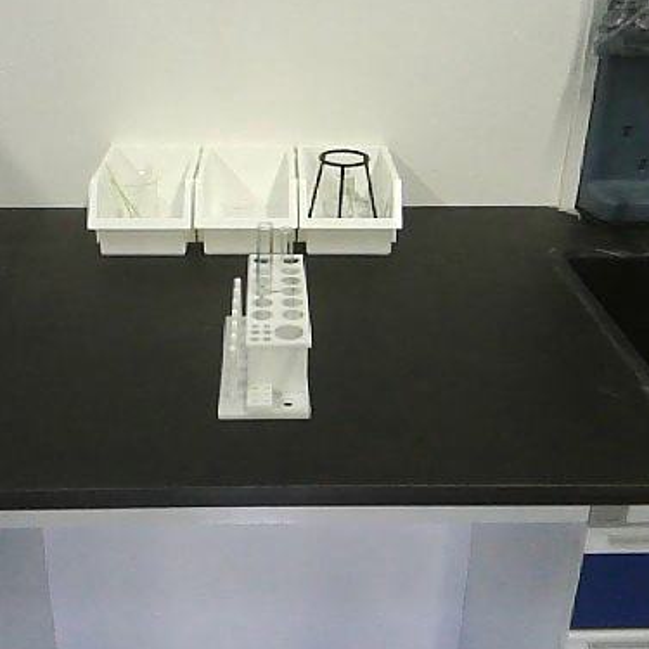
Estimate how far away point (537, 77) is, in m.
1.414
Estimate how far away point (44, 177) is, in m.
1.472
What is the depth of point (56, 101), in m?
1.427
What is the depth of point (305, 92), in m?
1.413
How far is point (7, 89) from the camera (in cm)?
142.4
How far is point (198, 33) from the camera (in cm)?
138.1
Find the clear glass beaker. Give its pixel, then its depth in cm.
(135, 170), 145.1 cm
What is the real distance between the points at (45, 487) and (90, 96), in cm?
78.5
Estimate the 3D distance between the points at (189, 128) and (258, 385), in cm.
64.0
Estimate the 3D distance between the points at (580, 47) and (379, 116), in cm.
34.1
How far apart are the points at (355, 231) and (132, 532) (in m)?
0.585
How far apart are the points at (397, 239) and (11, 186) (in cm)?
68.4
